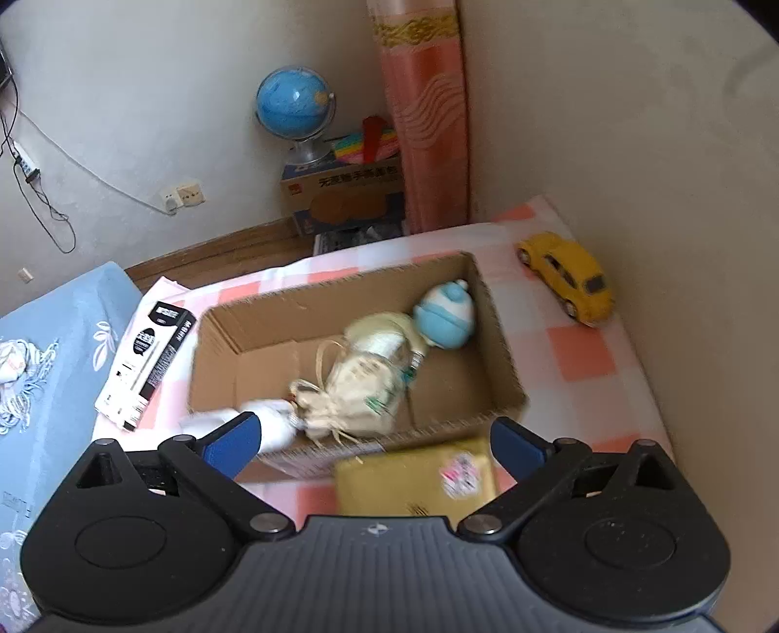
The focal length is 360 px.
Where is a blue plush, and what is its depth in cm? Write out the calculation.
Position in the image: (446, 317)
Opposite edges: (435, 286), (455, 348)
Span in the image = √((455 − 435)² + (348 − 286)²) = 65 px
True span ≈ 4.9 cm
Distance = focal length × true span ÷ span in the image = 360 × 4.9 ÷ 65 = 27.1 cm
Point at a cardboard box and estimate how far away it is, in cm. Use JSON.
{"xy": [506, 360], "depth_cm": 22.1}
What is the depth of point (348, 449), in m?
0.207
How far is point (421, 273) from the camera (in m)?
0.282
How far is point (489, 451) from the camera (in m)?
0.197
